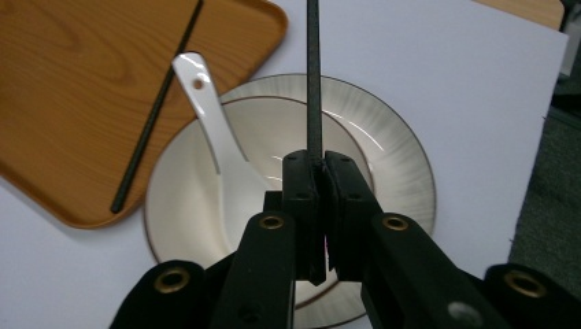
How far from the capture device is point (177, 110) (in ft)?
0.832

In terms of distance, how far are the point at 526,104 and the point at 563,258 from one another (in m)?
0.818

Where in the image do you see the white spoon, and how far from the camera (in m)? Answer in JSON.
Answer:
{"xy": [215, 129], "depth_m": 0.164}

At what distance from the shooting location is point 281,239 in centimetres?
6.6

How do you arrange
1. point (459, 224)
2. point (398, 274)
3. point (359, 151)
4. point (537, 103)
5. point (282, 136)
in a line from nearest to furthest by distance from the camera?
point (398, 274), point (359, 151), point (282, 136), point (459, 224), point (537, 103)

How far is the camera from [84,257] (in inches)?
8.03

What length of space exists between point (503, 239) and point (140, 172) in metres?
0.272

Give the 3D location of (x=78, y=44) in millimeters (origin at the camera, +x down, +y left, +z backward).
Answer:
(-117, 206, -288)

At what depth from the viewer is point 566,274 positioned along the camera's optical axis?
0.783 meters

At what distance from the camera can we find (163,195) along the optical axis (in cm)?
15.3

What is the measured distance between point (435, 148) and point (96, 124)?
0.920 feet

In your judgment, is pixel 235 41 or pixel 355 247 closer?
pixel 355 247

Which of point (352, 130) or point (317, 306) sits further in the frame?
point (352, 130)

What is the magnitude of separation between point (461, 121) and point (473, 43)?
99mm

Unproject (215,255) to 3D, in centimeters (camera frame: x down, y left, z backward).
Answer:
(5.4, 4.4, -17.7)

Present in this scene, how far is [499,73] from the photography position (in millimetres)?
275

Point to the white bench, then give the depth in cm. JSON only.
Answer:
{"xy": [446, 76], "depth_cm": 27.3}

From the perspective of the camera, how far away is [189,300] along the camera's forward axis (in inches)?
2.11

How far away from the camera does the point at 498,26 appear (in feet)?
0.991

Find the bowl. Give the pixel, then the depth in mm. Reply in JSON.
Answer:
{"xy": [404, 178], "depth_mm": 207}
